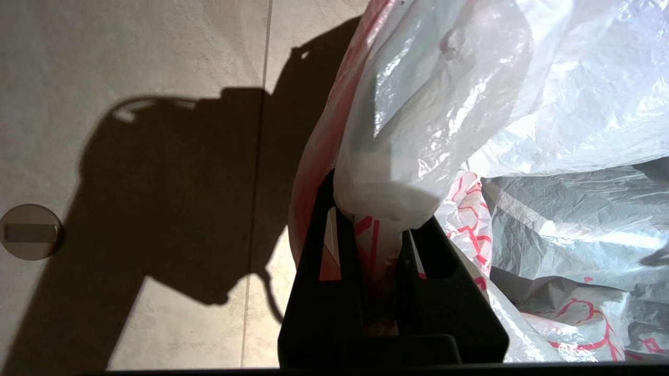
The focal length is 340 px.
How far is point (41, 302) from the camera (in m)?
0.355
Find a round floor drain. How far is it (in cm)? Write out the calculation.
Pixel: (31, 228)
Edges: (31, 204), (31, 260)
Size in pixels = 260 - 204 = 56 px
Actual size ~ 5.8 cm
Depth = focal length * actual size / size in pixels = 340 * 5.8 / 56 = 35.2 cm
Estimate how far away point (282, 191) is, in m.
0.374
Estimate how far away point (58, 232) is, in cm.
34.9
